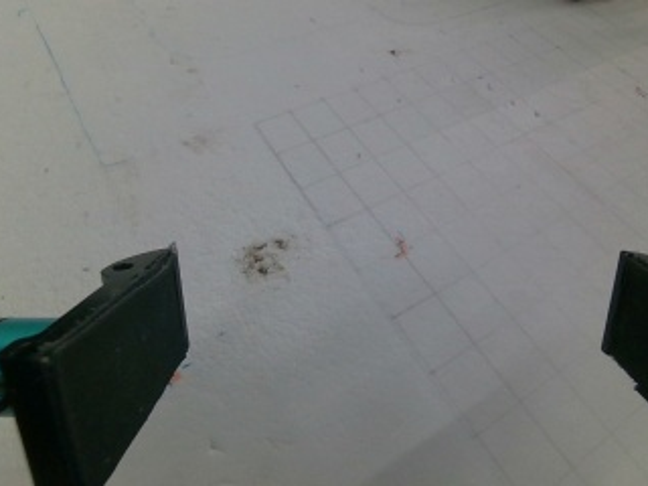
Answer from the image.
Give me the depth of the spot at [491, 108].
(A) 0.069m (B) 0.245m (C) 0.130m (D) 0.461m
(B) 0.245m
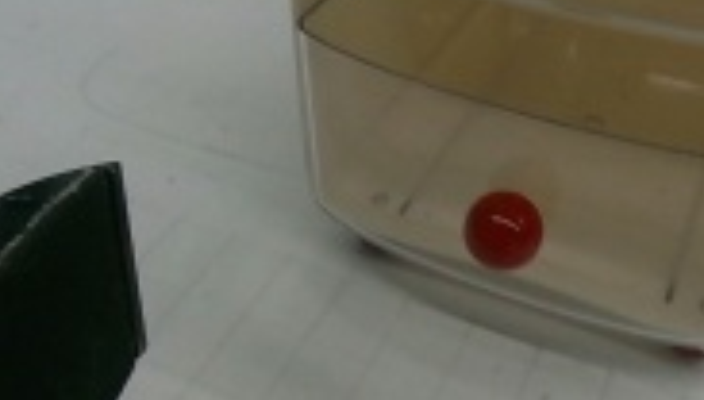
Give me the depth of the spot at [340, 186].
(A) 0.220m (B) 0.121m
(A) 0.220m
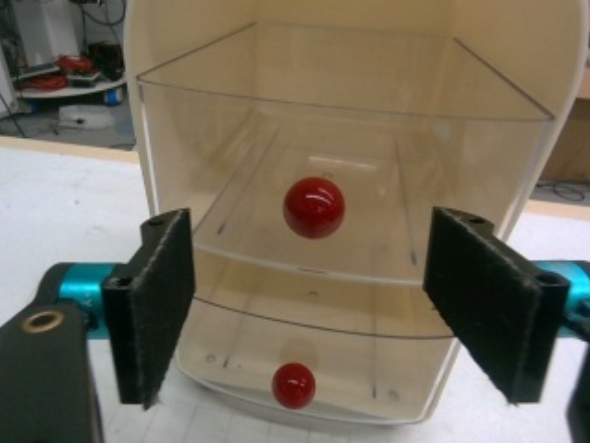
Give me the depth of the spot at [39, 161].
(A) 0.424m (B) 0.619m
(A) 0.424m
